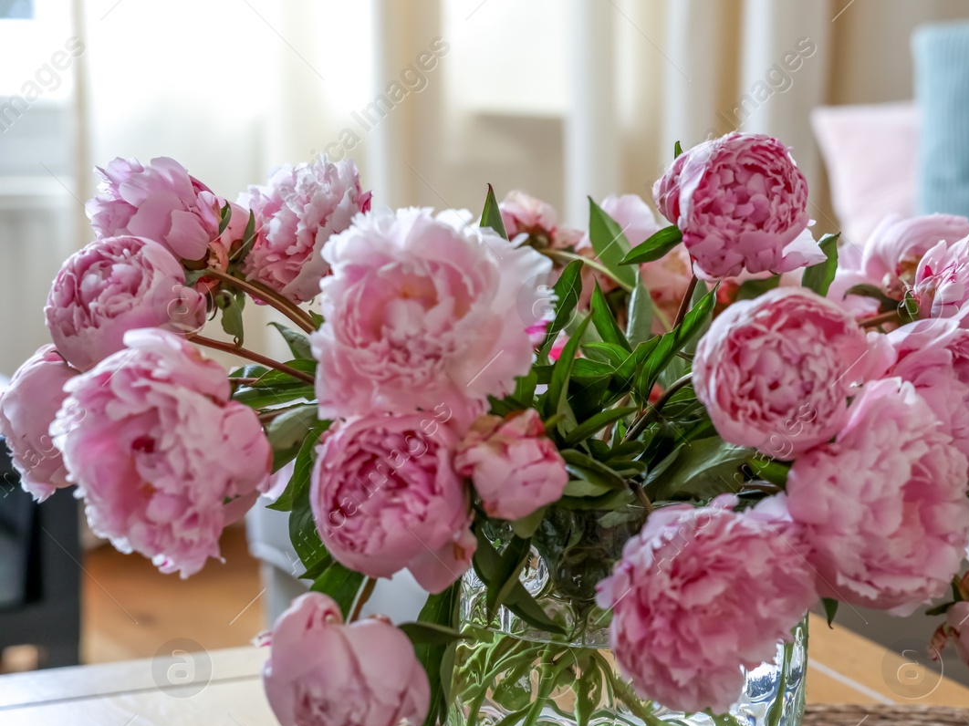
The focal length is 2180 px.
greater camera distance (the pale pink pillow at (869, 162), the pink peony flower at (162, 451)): The pale pink pillow.
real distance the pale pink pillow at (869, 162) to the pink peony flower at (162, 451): 6 feet.
